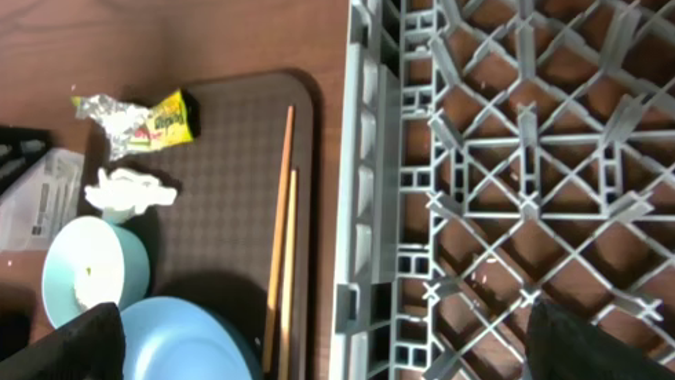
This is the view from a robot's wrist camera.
(1) How far do you reckon the rack at (368, 94) is from pixel (582, 287)? Round it. Write numbers in words.
Solution: eight inches
(2) Is the rack at (368, 94) nearer to the point the photo was taken from than pixel (291, 120)?
Solution: yep
(3) Pixel (18, 0) is further than pixel (582, 287) by how much? Round it. Write numbers in words.
Solution: fourteen inches
(4) Find the distance between pixel (298, 365) and the camera. Round it. Write numbers in words.
Solution: fifteen inches
(5) What's the camera's distance to pixel (471, 211)? Round it. Write numbers in words.
Solution: thirteen inches
(6) Give me the range from the camera to pixel (613, 178). Round it. Write numbers in words.
Solution: twelve inches
(7) distance pixel (471, 211) and pixel (298, 365)
Round it. Write numbers in words.
Solution: seven inches
